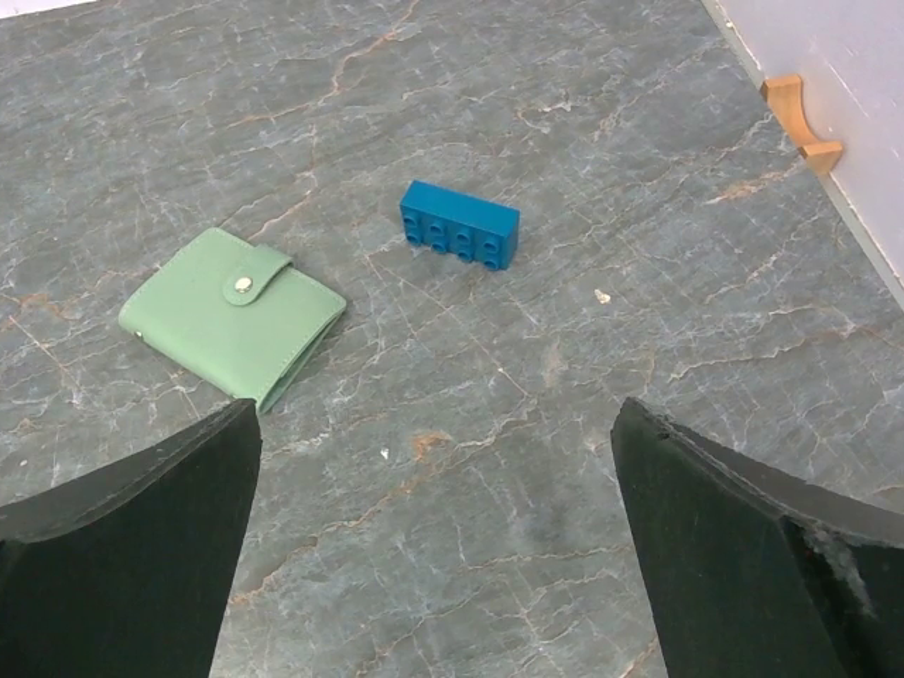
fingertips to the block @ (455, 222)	19.5cm.
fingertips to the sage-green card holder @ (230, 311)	21.4cm.
